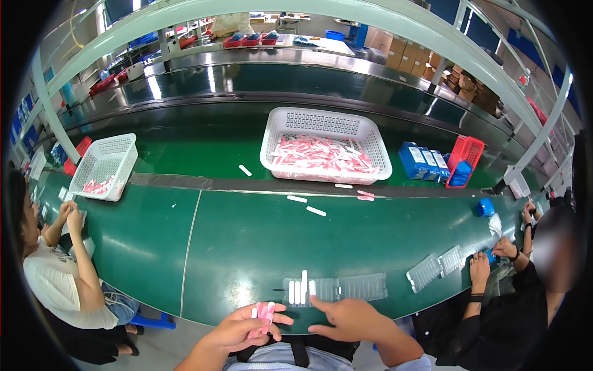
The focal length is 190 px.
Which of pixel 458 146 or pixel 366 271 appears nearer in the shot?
pixel 366 271

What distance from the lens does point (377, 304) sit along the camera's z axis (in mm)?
337

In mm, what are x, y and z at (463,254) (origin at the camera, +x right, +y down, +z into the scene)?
(548, 256, 416)

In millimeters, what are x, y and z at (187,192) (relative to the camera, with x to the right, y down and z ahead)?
(-309, 39, 465)

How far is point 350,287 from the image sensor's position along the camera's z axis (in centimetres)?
36.2

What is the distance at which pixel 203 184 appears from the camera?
48.7cm

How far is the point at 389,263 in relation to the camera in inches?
16.20

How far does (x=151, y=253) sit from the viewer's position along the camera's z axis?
13.83 inches

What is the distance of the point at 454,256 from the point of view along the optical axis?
41.0 cm

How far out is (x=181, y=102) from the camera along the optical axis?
2.445 ft

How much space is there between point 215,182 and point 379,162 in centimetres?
48.3

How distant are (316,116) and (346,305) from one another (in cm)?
56.3

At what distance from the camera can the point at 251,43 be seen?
4.244ft

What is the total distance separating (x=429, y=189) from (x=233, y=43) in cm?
174.0

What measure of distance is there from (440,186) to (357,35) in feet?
15.979

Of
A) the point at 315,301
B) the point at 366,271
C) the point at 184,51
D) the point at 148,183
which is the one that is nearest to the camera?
the point at 315,301

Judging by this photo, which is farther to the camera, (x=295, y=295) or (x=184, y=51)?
(x=184, y=51)

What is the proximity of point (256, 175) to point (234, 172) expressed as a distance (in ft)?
0.211

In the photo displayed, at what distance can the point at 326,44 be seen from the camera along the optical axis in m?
1.520

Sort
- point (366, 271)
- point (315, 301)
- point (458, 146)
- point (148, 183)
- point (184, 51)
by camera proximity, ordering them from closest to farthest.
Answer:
1. point (315, 301)
2. point (366, 271)
3. point (148, 183)
4. point (458, 146)
5. point (184, 51)

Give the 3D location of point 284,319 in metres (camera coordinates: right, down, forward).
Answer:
(-0.025, 0.247, 0.264)

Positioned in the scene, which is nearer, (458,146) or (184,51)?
(458,146)

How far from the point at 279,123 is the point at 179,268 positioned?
528mm
